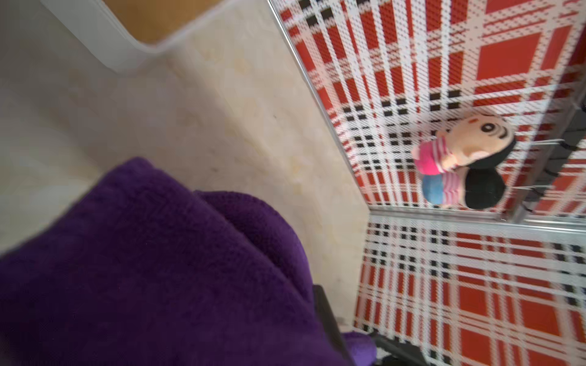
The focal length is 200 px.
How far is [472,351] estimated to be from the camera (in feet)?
1.949

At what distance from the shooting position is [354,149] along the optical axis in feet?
2.198

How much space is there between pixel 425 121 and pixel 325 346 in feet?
1.919

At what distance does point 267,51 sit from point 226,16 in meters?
0.089

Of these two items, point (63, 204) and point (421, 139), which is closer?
point (63, 204)

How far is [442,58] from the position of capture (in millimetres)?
394

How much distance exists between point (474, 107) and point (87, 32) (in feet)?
2.057

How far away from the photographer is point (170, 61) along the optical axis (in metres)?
0.226

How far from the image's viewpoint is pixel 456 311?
0.652m

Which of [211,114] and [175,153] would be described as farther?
[211,114]

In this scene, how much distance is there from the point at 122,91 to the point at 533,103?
0.667 m

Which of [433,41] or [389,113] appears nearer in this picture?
[433,41]

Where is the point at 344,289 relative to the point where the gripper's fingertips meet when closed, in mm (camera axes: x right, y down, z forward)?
(165, 288, 584)

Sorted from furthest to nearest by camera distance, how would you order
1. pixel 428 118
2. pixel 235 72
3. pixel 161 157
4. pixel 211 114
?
pixel 428 118
pixel 235 72
pixel 211 114
pixel 161 157

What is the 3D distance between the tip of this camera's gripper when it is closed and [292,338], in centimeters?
3.2

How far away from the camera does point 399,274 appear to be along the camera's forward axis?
0.779 metres

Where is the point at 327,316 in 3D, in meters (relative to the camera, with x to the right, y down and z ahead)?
(0.013, 0.052, 0.084)

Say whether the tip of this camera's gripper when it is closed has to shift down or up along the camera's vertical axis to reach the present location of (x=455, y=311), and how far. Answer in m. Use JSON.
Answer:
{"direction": "down", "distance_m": 0.342}

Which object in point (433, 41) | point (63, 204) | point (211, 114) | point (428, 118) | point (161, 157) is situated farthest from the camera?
point (428, 118)

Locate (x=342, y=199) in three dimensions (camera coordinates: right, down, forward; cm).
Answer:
(15.7, 5.6, 66.9)

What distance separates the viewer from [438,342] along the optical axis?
639mm

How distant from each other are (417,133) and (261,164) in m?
0.445

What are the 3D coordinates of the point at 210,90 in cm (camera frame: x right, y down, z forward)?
(-10.9, -11.0, 26.6)

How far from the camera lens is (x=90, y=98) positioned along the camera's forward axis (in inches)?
6.87

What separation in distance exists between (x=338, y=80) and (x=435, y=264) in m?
0.691

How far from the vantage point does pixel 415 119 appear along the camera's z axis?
0.518 m

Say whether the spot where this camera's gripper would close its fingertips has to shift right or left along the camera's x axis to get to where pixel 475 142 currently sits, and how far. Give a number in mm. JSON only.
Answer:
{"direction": "right", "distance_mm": 351}
